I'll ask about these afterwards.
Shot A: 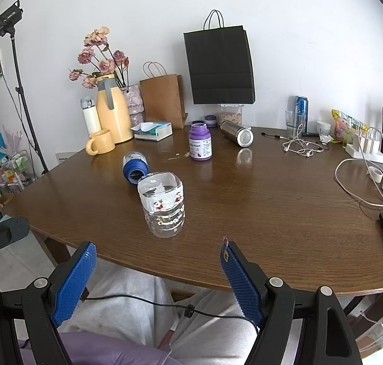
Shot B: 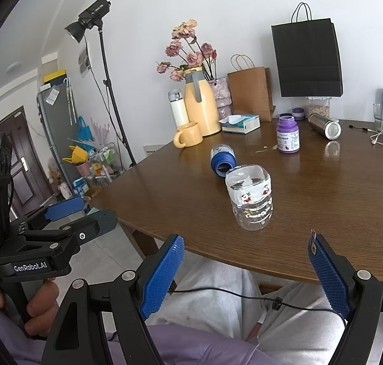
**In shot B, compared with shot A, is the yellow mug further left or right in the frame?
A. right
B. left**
A

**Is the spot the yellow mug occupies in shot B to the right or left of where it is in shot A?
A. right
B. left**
A

